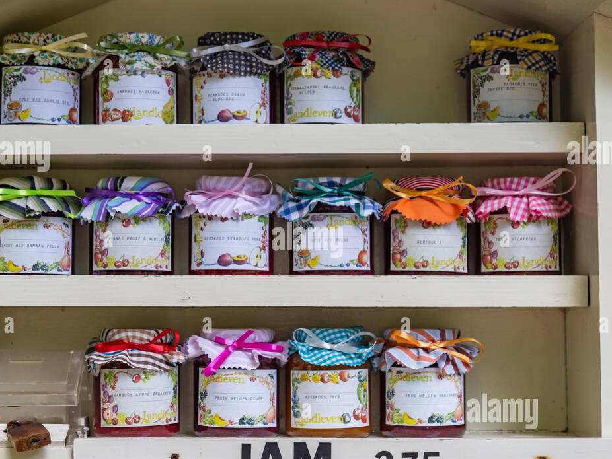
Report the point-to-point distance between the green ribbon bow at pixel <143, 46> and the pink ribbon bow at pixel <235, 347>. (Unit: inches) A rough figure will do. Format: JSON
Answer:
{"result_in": 12}
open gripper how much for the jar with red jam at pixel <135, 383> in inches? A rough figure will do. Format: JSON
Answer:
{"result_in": 3}
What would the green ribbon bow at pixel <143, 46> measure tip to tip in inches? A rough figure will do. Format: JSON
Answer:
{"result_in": 3}
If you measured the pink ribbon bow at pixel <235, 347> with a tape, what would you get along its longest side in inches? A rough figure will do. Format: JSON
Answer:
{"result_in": 3}
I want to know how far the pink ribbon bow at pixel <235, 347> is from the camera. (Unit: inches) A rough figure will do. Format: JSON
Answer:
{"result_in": 41}
